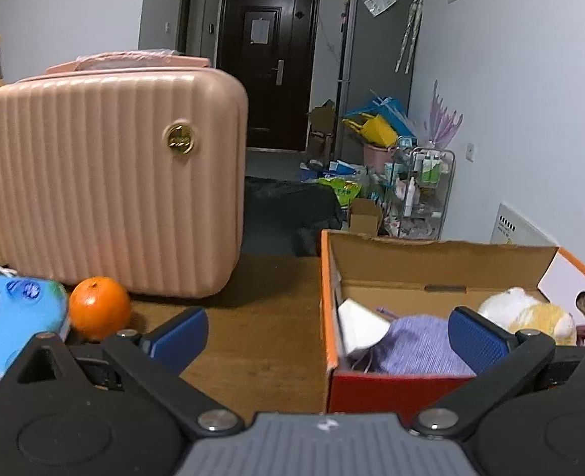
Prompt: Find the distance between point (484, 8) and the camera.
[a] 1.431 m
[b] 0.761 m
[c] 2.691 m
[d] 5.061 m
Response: [a] 1.431 m

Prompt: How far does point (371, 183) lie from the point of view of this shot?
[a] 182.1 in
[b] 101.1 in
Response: [b] 101.1 in

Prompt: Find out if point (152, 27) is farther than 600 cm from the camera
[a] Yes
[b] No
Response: [b] No

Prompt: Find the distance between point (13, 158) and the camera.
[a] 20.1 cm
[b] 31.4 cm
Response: [b] 31.4 cm

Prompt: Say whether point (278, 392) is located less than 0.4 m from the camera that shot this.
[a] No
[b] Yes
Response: [b] Yes

